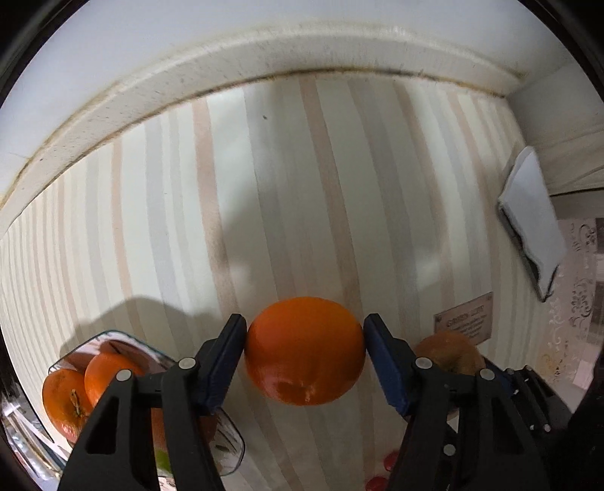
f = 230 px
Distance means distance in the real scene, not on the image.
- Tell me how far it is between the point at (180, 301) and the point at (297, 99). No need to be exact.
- 16 cm
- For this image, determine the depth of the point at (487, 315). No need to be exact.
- 16 cm
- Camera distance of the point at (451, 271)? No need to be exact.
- 15 cm
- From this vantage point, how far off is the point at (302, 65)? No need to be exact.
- 14 cm
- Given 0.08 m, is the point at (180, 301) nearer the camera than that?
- no
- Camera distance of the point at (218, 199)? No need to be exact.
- 14 cm
